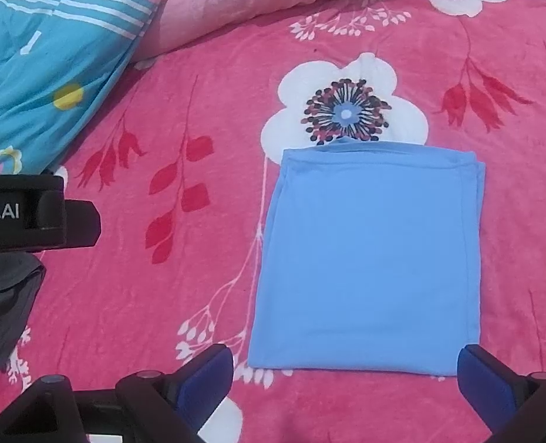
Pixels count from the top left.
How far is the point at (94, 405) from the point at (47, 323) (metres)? Estimated: 0.587 m.
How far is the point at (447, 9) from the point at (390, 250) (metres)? Estimated: 0.473 m.
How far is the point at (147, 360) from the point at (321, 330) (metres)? Estimated: 0.218 m.
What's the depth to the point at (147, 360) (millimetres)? It's 496 mm away.
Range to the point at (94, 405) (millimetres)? The point at (94, 405) sits about 82 mm away.
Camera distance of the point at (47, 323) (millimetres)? Maybe 576 mm.
